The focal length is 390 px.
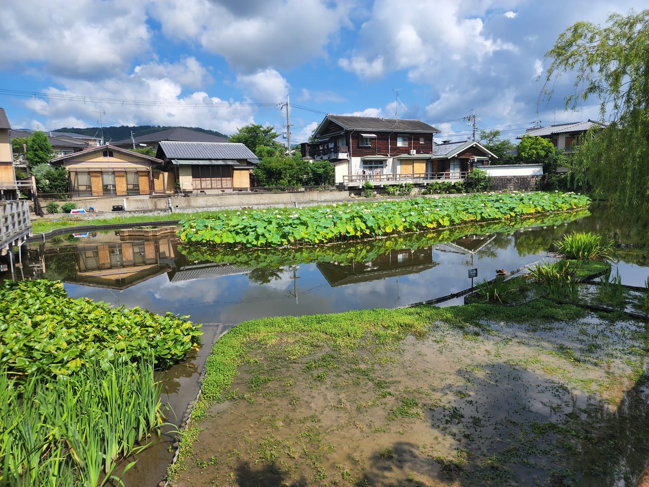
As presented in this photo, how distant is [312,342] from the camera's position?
595 centimetres

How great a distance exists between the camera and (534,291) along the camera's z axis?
8.24 metres

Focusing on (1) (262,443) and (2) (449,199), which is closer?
(1) (262,443)

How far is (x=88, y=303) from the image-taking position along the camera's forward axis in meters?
6.54

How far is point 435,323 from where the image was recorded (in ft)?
21.7

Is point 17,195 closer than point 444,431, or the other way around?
point 444,431

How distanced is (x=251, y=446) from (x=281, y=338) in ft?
8.24

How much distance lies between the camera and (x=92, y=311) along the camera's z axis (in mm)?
5926

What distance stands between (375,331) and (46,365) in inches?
173

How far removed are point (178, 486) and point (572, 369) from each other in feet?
15.3

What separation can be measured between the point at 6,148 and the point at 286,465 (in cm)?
2727

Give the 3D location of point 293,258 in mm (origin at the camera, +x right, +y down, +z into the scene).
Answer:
(-997, 503, 12594)

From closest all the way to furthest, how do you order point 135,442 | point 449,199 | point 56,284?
point 135,442 < point 56,284 < point 449,199

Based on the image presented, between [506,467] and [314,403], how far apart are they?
1969 millimetres

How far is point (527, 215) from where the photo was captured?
22891 millimetres

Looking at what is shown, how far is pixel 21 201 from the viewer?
12812 mm

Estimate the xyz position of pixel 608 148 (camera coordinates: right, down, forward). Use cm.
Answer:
(385, -128, 526)

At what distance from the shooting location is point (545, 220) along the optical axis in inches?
836

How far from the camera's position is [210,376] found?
498 centimetres

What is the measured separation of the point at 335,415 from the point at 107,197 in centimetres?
2588

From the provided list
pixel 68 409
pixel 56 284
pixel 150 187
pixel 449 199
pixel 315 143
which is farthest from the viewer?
pixel 315 143

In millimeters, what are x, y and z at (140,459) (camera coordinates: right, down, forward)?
(-1740, 2047, 3668)

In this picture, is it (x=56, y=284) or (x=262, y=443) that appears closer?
(x=262, y=443)
